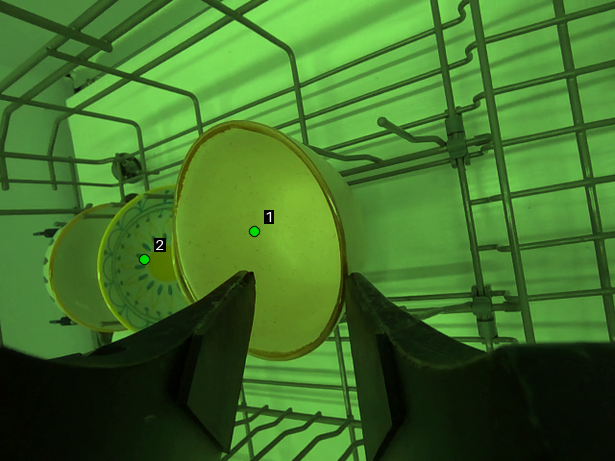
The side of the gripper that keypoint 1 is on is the left.
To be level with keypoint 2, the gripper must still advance 9.8cm.
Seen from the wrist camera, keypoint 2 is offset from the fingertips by 13.0cm to the left.
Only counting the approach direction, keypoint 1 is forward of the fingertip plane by 5.9cm.
